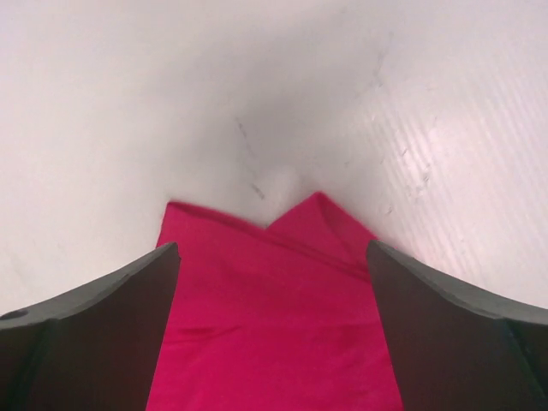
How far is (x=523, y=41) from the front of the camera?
0.17 meters

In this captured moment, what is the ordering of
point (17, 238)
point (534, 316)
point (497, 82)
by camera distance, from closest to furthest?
point (534, 316) → point (497, 82) → point (17, 238)

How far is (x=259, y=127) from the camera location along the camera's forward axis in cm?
21.0

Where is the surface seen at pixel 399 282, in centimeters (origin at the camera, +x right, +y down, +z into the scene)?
(4.2, 2.4, 11.2)

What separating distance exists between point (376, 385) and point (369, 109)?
0.19 metres

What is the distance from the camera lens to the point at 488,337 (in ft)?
0.22

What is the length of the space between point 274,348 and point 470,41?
0.23m

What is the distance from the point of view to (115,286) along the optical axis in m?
0.10

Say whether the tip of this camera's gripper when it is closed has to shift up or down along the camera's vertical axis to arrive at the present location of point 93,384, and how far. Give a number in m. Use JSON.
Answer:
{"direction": "down", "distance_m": 0.025}

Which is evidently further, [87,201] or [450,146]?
[87,201]

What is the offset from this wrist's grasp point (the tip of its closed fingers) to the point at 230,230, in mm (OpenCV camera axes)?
(-28, -4, 77)

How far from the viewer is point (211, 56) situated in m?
0.20

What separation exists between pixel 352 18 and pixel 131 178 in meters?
0.17

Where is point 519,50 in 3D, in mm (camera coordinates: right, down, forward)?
(130, -84, 176)

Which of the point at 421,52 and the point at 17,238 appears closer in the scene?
the point at 421,52

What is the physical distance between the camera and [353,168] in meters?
0.21

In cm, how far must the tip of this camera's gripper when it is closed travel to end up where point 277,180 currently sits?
7.6

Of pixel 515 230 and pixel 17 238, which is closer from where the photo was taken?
pixel 515 230

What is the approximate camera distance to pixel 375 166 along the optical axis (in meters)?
0.20

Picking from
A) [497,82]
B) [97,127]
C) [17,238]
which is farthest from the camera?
[17,238]

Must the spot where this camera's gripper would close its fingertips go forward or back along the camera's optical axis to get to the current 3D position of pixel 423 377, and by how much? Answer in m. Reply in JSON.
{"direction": "back", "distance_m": 0.054}

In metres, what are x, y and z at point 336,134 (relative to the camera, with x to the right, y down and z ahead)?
(0.037, -0.046, 0.203)

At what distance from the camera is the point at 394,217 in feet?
0.69

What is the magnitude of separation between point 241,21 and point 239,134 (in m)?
0.07

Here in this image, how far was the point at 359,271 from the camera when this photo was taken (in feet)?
0.71

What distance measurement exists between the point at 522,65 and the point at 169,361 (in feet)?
1.00

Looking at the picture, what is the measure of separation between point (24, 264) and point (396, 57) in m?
0.31
